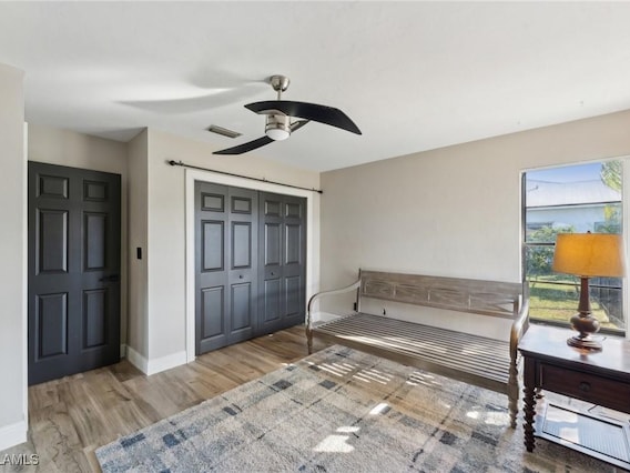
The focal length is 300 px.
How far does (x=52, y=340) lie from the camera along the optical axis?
2.70 metres

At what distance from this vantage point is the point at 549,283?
2.81 meters

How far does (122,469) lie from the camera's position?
5.40 feet

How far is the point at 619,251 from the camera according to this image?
164 cm

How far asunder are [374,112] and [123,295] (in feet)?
10.4

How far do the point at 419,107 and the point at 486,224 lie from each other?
1.49 m

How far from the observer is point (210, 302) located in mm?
3353

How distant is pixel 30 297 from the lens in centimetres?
260

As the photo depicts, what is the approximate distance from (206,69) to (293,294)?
3.16m

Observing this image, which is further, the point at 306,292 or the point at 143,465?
the point at 306,292

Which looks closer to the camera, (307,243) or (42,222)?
(42,222)

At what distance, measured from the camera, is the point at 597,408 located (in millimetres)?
2191

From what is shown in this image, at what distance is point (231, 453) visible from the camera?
178 centimetres

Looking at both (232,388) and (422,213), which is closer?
(232,388)

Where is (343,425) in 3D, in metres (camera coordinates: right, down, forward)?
(0.19, 1.30, 2.03)

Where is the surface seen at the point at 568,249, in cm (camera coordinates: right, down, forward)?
(152, 8, 176)

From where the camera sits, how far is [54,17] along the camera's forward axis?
4.61 ft

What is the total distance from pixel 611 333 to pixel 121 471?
12.2 feet

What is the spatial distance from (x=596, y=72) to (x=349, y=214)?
9.25 ft

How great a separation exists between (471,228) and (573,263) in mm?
1469

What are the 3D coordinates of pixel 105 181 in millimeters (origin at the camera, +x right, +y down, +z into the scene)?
(-2108, -555, 3004)

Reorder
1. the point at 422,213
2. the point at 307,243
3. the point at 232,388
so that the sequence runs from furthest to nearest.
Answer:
the point at 307,243, the point at 422,213, the point at 232,388

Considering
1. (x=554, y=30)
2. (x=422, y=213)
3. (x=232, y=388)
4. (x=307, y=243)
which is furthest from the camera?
(x=307, y=243)
